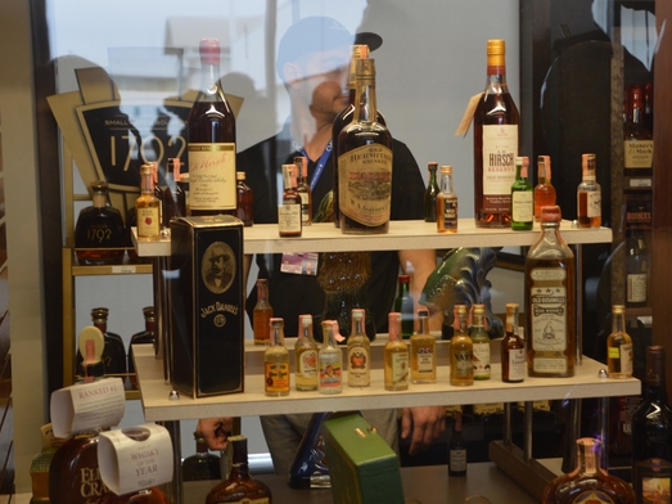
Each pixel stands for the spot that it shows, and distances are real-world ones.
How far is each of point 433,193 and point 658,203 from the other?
565 mm

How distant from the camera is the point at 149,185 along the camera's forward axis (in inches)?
80.0

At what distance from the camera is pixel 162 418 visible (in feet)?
6.13

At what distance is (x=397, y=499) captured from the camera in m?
1.79

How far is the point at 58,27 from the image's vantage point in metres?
2.29

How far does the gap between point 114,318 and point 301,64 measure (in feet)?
2.33

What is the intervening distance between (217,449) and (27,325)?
0.50 meters

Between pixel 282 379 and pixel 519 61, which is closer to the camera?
pixel 282 379

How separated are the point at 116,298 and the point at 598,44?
1.29 metres

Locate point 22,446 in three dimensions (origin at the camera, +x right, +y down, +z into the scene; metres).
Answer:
(-0.71, 0.44, 2.41)

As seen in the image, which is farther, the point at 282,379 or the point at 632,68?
the point at 632,68

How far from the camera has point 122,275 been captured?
2364 mm

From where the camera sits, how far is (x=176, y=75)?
2.35 m

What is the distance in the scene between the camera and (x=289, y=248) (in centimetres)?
197

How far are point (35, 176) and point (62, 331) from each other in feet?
1.14

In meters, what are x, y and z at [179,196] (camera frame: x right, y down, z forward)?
(-0.33, -0.12, 2.22)

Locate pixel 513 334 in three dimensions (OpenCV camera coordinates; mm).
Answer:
(342, 160, 2007)

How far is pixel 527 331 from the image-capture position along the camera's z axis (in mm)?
2077

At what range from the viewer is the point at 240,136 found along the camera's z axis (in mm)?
2375

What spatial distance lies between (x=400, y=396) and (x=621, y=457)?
78 centimetres
